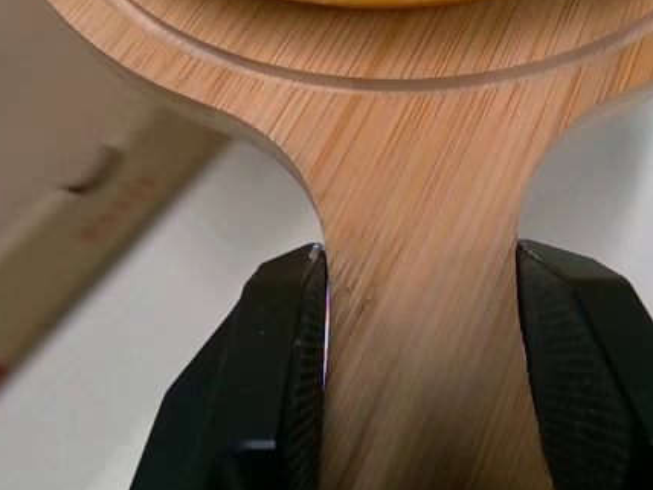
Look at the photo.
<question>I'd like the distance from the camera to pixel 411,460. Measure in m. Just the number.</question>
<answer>0.088</answer>
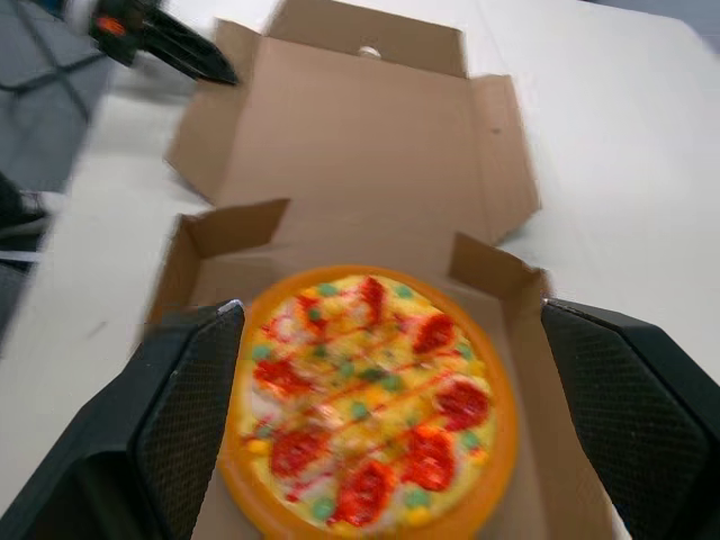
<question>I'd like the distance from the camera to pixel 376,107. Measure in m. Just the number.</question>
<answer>0.413</answer>
